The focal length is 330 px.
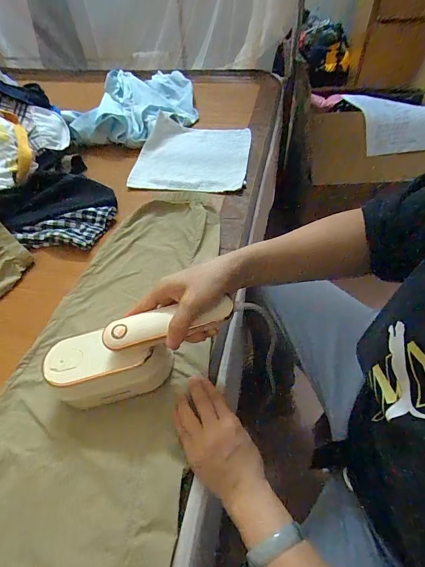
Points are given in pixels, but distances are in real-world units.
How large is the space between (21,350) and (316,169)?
0.847 m

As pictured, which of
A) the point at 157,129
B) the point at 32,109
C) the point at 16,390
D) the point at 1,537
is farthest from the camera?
the point at 157,129

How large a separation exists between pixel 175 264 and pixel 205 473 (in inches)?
11.89

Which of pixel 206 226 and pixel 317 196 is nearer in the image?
pixel 206 226

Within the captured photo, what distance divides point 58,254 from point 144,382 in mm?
296

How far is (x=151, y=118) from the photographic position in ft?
2.511

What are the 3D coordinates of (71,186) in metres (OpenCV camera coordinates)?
(-0.264, -0.182, 0.614)

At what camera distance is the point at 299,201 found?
951 mm

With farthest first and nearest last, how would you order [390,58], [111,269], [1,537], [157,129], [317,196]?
[390,58]
[317,196]
[157,129]
[111,269]
[1,537]

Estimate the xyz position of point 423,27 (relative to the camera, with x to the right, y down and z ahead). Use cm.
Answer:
(63.3, -76.8, 100.7)

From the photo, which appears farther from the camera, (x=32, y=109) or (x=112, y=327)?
(x=32, y=109)

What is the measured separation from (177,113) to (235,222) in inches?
16.02

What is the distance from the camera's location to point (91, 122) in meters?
0.736

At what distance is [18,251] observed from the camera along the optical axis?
53.6 cm

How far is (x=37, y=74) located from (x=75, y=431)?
1.099 meters

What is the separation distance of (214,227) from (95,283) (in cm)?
21.5

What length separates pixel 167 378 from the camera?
0.412 m

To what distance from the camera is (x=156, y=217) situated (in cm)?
58.8

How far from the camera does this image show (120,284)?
51.3 centimetres

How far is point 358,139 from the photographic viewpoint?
3.048 ft

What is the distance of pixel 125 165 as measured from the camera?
0.741 meters

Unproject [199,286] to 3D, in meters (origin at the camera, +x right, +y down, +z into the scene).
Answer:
(-0.014, 0.003, 0.338)

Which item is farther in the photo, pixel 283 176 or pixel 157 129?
pixel 283 176
